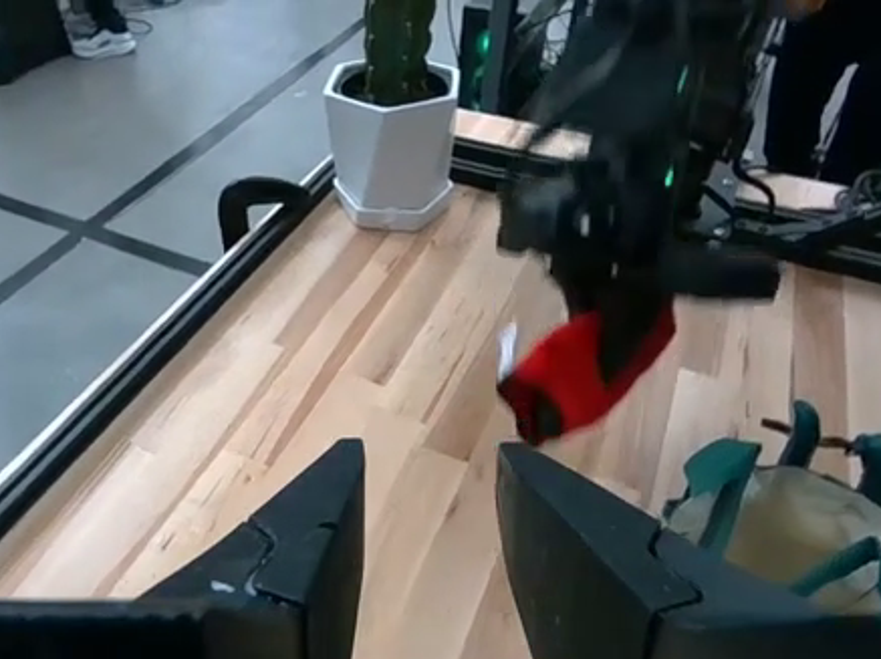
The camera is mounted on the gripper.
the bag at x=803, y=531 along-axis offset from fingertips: 161 millimeters
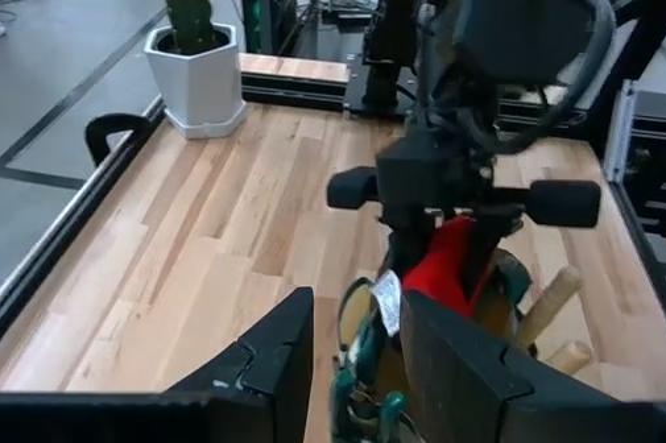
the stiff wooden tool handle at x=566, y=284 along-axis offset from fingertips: 167 millimeters
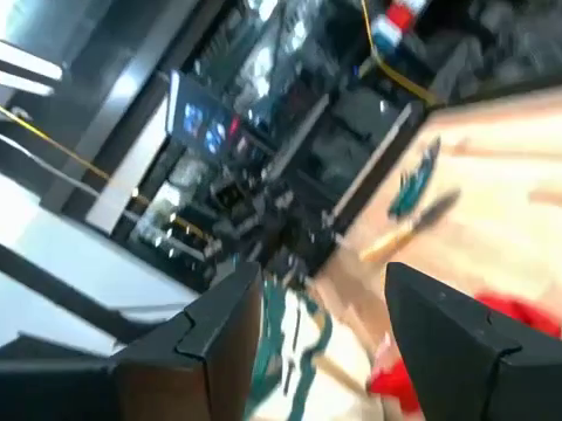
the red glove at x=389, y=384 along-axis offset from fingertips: 125 millimeters
